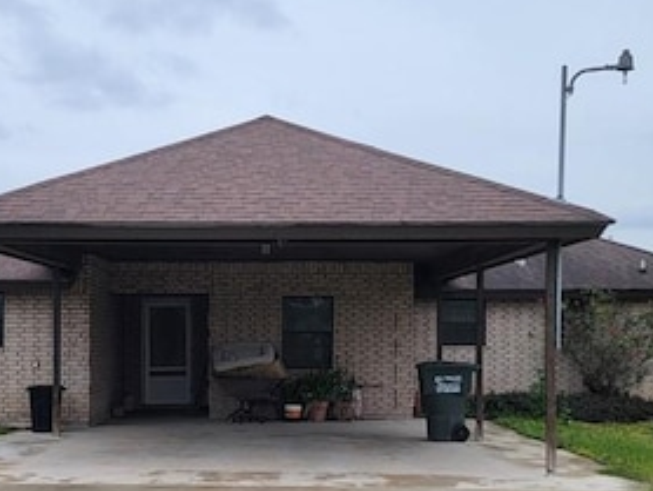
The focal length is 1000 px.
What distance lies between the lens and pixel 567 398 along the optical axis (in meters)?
18.9

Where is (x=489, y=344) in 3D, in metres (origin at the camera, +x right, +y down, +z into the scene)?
(3.13, 1.93, 19.68)

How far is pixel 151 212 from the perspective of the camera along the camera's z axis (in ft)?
37.4

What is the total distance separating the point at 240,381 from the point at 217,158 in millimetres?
4812

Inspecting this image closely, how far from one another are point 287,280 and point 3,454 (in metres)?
6.63

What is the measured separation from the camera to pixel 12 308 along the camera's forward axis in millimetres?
16680

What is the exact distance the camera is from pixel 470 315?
1960 cm

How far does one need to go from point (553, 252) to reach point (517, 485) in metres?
2.92

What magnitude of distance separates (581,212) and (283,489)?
4690 millimetres

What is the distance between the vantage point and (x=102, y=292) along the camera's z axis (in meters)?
17.0

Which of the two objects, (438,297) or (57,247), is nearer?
(57,247)

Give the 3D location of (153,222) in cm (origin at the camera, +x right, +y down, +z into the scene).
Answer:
(-192, -26, 1104)

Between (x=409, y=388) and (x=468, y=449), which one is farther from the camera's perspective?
(x=409, y=388)

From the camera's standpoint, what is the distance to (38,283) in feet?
53.8

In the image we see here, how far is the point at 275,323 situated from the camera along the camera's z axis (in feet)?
57.3

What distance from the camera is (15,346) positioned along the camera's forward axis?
1664 cm

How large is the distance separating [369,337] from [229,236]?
6.60m

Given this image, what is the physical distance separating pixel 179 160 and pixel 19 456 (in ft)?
14.8

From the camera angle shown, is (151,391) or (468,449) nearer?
(468,449)

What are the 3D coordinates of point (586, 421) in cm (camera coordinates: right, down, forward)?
(458, 316, 1812)

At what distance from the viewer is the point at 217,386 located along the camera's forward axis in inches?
680
